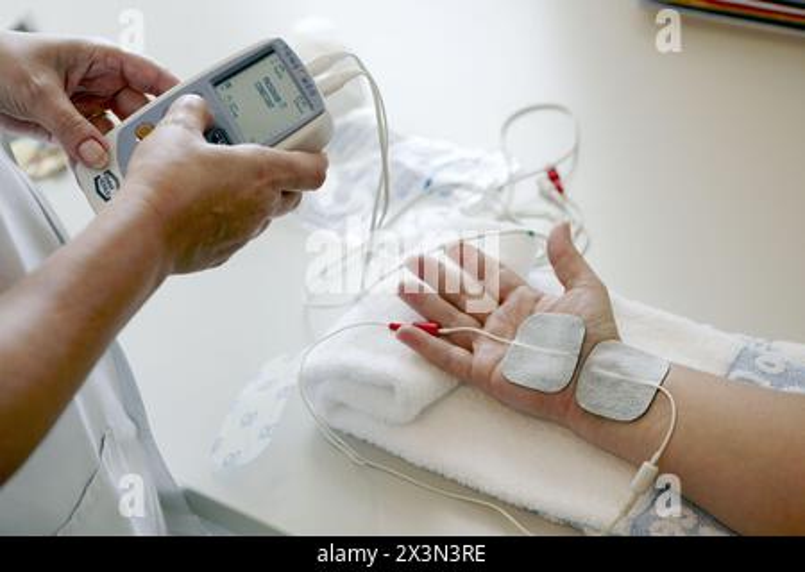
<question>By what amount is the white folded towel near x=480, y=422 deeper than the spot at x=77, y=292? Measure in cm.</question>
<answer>13 centimetres</answer>
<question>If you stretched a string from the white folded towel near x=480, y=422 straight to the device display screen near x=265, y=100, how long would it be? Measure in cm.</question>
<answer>22 centimetres</answer>
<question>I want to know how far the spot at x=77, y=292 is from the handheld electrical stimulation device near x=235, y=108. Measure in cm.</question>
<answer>18 centimetres</answer>
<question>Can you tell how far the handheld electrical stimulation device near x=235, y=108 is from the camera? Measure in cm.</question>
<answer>72 centimetres</answer>
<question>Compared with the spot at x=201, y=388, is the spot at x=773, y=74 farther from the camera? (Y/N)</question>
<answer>Y</answer>
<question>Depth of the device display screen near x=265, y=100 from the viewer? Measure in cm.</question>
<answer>73 centimetres</answer>
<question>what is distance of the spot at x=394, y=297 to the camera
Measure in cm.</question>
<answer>77 centimetres</answer>
